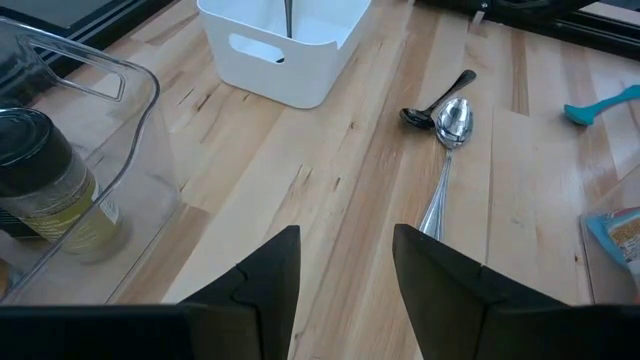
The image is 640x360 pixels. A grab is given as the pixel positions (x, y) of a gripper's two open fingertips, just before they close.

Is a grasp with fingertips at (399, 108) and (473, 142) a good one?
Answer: Yes

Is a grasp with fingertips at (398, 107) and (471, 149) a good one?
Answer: Yes

